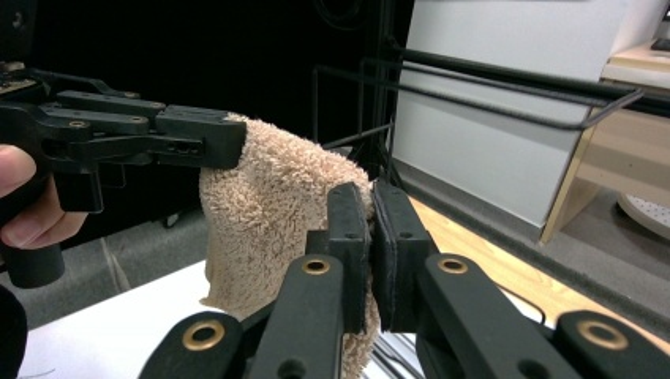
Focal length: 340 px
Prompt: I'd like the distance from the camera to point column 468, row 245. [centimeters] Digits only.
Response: 51.1

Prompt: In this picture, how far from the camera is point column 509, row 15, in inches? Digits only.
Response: 46.6

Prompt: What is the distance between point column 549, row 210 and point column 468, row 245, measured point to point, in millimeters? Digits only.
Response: 1030

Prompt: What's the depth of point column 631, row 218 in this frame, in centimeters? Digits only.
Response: 151.4

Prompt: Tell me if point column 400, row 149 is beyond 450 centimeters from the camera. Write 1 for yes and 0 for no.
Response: 0

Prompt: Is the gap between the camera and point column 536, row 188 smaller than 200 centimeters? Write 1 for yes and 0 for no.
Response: 1

